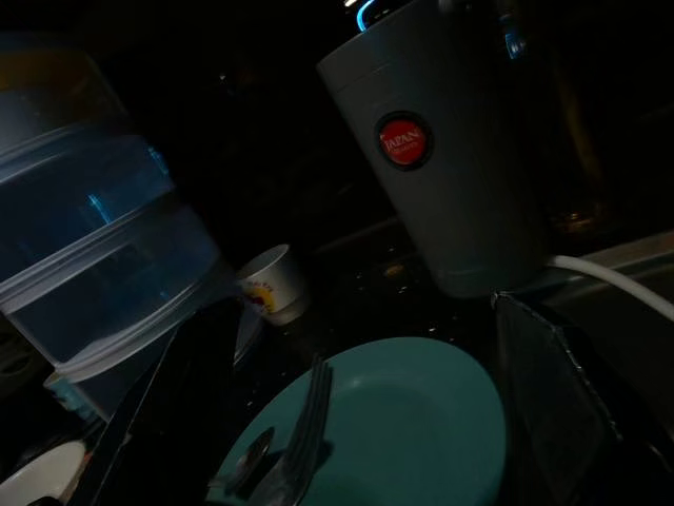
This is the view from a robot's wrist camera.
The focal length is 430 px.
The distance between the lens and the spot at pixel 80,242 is 43.2 cm.
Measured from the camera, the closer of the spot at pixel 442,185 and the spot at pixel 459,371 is the spot at pixel 459,371.
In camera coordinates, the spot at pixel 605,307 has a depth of 34.9 cm.
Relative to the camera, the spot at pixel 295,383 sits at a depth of 38.4 cm.
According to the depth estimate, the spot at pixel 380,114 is 33.3 cm from the camera.
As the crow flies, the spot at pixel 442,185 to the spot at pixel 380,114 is 7.5 cm.
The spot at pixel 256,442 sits 33.8 cm from the camera.
